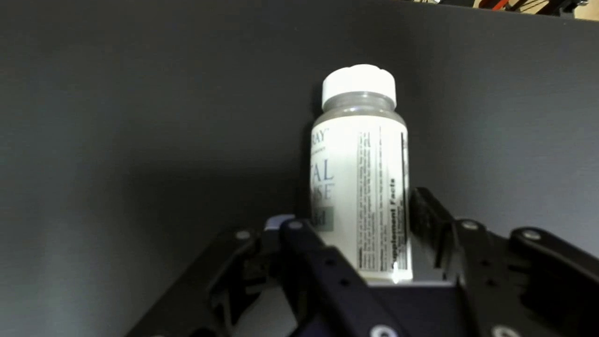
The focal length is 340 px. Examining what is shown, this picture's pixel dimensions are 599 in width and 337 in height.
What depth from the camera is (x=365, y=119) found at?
0.16m

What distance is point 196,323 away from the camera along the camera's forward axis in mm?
80

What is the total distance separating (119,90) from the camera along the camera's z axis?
19.0 cm

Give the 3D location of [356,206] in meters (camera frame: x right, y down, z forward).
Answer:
(0.025, 0.016, 0.153)

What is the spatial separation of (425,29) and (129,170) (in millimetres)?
210

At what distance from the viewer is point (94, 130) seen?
0.18 m

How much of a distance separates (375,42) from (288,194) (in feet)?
0.39

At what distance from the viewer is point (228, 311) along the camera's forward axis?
0.10 meters

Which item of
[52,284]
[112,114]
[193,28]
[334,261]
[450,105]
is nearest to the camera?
[334,261]

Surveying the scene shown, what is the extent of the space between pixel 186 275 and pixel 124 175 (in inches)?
4.19

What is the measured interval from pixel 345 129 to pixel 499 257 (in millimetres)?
85

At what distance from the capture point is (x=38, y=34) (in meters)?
0.19

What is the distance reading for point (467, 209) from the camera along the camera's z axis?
8.33 inches

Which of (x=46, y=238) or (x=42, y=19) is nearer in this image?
(x=46, y=238)

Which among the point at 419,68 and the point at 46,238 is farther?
the point at 419,68

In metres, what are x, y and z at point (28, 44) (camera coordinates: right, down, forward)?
(-0.148, -0.068, 0.187)

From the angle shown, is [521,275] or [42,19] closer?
[521,275]

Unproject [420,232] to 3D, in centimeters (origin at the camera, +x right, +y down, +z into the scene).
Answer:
(5.3, 2.8, 15.4)

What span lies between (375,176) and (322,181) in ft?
0.08

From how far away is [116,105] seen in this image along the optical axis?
7.38 inches

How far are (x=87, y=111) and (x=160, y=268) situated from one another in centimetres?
9.3

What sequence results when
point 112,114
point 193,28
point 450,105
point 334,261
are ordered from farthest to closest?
point 450,105, point 193,28, point 112,114, point 334,261

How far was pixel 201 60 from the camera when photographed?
203 millimetres
